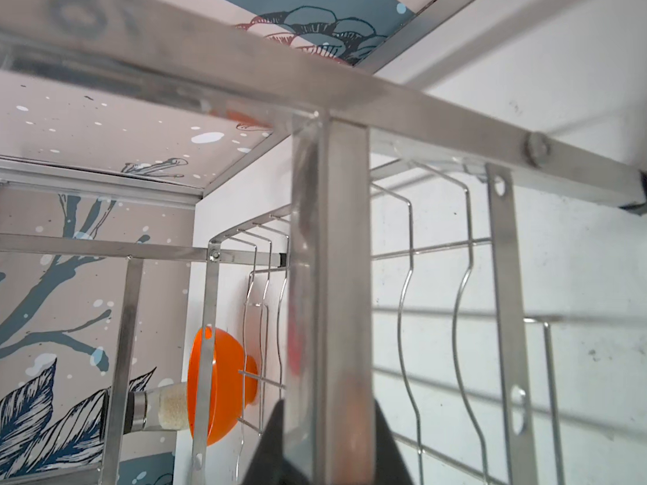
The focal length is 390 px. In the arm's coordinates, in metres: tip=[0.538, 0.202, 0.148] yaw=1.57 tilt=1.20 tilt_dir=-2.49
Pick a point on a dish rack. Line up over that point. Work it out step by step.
Dish rack: at (349, 250)
Going straight down, the gripper lands at: (590, 387)
Gap right in the picture ≈ 0.033 m (measured parallel to the ground, though from here the point appears left of the landing spot)
Gap up in the picture ≈ 0.029 m
Picture right, in the arm's axes = (cos(yaw), sin(yaw)) = (cos(1.57), sin(1.57)) = (0.001, 1.000)
Picture up, in the arm's axes = (-sin(yaw), cos(yaw)) = (-1.000, 0.001)
Move = gap right × picture right + gap up × picture up = 0.033 × (0.001, 1.000) + 0.029 × (-1.000, 0.001) = (-0.029, 0.033) m
Goal = tip + move = (0.538, 0.202) + (-0.029, 0.033) = (0.509, 0.235) m
Length of the move = √((-0.029)² + 0.033²) = 0.044 m
Already lined up (within 0.02 m)? 0.044 ≥ 0.02, so no
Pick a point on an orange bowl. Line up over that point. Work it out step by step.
Orange bowl: at (229, 359)
Going straight down, the gripper lands at: (590, 387)
Gap right in the picture ≈ -0.344 m
Gap up in the picture ≈ 0.008 m
Picture right, in the arm's axes = (cos(yaw), sin(yaw)) = (cos(1.57), sin(1.57)) = (0.001, 1.000)
Picture up, in the arm's axes = (-sin(yaw), cos(yaw)) = (-1.000, 0.001)
Move = gap right × picture right + gap up × picture up = -0.344 × (0.001, 1.000) + 0.008 × (-1.000, 0.001) = (-0.008, -0.344) m
Goal = tip + move = (0.538, 0.202) + (-0.008, -0.344) = (0.530, -0.142) m
Length of the move = √((-0.008)² + (-0.344)²) = 0.344 m
Already lined up (within 0.02 m)? 0.344 ≥ 0.02, so no
